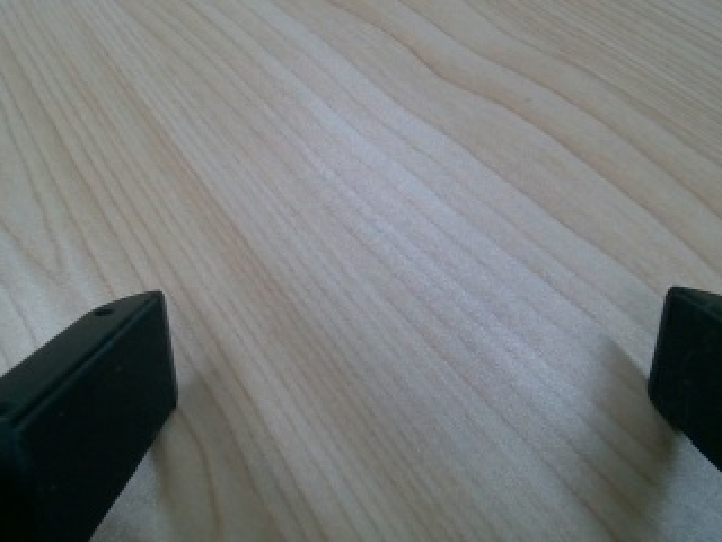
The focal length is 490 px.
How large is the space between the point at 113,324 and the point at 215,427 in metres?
0.034

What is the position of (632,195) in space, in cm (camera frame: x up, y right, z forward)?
(1.8, 6.5, 11.7)

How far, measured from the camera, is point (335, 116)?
12.9 cm

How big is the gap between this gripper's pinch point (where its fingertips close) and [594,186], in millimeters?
54

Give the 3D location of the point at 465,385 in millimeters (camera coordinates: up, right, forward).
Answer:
(-23, 21, 97)

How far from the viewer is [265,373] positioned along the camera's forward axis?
98 mm

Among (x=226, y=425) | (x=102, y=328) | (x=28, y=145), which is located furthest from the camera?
(x=28, y=145)

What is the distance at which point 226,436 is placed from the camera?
0.093m

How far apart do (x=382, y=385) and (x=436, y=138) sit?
0.065m

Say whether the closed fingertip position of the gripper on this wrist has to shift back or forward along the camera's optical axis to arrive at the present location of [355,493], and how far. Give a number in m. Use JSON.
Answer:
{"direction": "back", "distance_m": 0.024}

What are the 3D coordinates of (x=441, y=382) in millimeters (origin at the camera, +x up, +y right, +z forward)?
(-22, 16, 97)

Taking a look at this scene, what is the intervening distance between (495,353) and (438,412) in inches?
0.67

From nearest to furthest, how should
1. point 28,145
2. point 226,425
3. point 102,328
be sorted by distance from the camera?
point 102,328 < point 226,425 < point 28,145

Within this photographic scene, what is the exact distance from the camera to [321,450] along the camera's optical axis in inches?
3.61

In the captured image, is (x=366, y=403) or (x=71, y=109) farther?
(x=71, y=109)

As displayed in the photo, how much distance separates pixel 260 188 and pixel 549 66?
88mm

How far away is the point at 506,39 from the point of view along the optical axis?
142 mm

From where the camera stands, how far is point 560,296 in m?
0.105

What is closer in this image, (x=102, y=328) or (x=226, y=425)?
(x=102, y=328)

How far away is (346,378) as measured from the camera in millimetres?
98

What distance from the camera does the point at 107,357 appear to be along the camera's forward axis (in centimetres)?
6.5

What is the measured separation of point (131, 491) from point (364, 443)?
0.141 ft

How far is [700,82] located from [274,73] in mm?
118

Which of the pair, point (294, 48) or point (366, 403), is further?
point (294, 48)

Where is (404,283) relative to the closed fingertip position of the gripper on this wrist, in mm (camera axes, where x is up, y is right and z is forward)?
(4, -1, -5)

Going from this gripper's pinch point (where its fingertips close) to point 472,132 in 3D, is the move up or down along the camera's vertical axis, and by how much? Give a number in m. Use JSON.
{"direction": "up", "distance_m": 0.042}

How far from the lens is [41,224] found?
0.377ft
